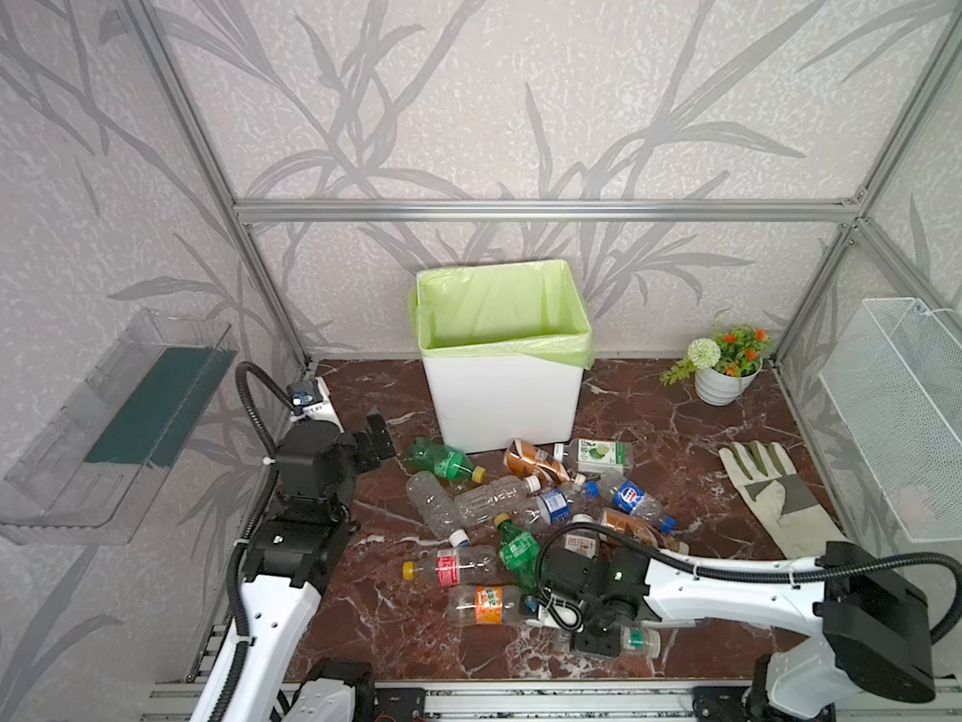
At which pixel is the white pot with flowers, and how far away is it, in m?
(720, 365), 1.046 m
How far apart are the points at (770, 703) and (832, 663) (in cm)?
17.4
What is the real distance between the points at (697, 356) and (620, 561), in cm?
57.9
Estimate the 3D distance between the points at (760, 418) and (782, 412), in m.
0.063
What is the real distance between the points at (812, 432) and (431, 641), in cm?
94.0
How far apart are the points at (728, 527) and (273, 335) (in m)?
1.067
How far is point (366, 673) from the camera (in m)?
0.681
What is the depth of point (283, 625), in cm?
46.0
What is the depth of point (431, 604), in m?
0.860
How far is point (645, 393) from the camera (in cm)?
117.8
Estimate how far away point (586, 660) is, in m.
0.804
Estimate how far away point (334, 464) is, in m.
0.541
